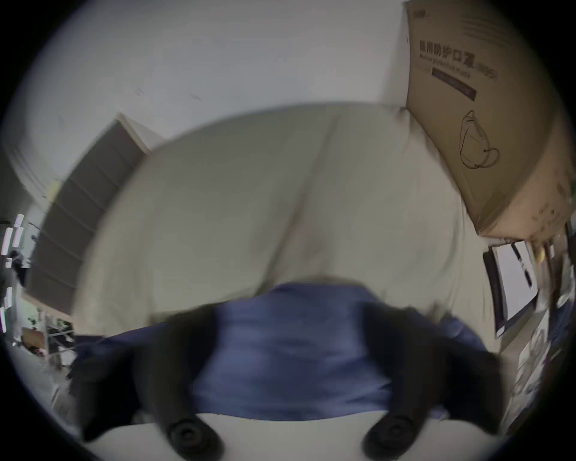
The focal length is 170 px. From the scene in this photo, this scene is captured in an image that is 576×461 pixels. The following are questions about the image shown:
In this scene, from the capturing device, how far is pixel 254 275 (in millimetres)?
237

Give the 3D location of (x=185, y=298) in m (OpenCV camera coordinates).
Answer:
(-0.169, 0.111, 0.236)

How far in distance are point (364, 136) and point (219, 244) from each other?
0.41 meters

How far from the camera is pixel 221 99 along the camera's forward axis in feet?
1.88

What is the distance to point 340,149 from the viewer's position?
0.34 metres

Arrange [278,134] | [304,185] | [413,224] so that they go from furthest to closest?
[278,134] > [304,185] > [413,224]

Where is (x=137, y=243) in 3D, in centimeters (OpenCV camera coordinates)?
(-38.7, 3.2, 32.6)

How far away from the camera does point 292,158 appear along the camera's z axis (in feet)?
1.14

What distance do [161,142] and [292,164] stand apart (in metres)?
0.83

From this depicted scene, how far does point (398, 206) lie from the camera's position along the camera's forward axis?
0.25 meters

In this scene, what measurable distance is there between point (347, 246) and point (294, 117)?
0.43 metres

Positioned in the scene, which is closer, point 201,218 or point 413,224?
point 413,224

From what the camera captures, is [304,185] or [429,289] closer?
[429,289]

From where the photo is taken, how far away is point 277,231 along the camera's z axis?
0.27 meters

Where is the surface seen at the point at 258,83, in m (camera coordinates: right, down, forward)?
(-0.115, -0.587, 0.506)

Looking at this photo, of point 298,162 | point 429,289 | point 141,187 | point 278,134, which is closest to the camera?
point 429,289

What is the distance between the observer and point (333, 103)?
465 millimetres

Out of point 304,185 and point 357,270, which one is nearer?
point 357,270

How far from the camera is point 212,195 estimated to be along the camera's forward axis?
33.8cm

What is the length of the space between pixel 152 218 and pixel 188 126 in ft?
1.96

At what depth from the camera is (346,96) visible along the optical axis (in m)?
0.50

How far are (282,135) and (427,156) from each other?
373mm

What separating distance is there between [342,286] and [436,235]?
0.615ft
